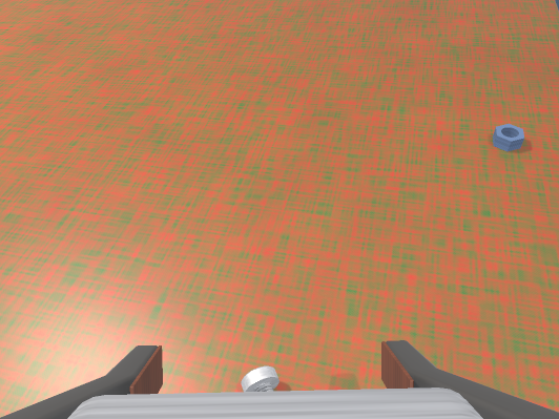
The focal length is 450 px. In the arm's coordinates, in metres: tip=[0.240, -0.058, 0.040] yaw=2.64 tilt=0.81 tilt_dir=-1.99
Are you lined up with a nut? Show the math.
Nut: at (508, 138)
Where the gripper would land if lowered vertically: (282, 410)
Gap right in the picture ≈ 0.145 m
Gap up in the picture ≈ 0.155 m
Picture right, in the arm's axes = (cos(yaw), sin(yaw)) = (cos(2.64), sin(2.64)) = (-0.877, 0.481)
Picture up, in the arm's axes = (-sin(yaw), cos(yaw)) = (-0.481, -0.877)
Move = gap right × picture right + gap up × picture up = 0.145 × (-0.877, 0.481) + 0.155 × (-0.481, -0.877) = (-0.202, -0.066) m
Target = tip + move = (0.240, -0.058) + (-0.202, -0.066) = (0.038, -0.124) m
Length of the move = √((-0.202)² + (-0.066)²) = 0.213 m
Lined up (within 0.02 m)? 0.213 ≥ 0.02, so no
